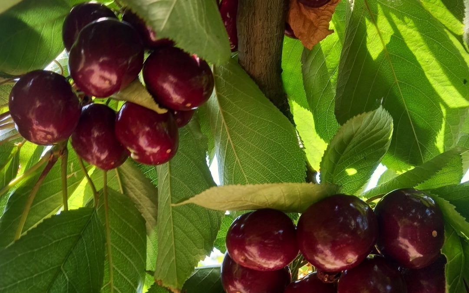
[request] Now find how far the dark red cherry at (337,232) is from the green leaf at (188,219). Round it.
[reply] 7cm
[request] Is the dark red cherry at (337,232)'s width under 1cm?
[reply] no
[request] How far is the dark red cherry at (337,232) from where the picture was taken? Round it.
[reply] 20cm
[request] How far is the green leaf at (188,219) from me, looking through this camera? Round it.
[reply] 25cm
